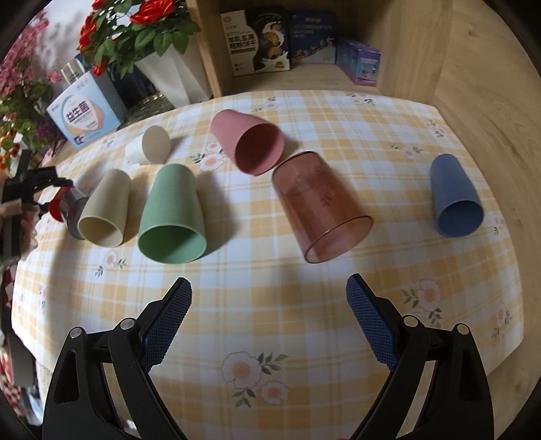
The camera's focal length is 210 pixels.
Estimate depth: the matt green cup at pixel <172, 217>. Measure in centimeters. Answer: Somewhere near 17.2 cm.
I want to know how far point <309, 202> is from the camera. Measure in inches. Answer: 6.7 in, roughly.
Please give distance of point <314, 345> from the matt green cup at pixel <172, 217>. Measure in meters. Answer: Roughly 0.173 m in a straight line.
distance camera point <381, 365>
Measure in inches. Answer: Somewhere near 5.7 in.
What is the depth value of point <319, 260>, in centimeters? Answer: About 19.9 cm from the camera.
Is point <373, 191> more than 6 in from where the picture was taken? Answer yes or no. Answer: yes
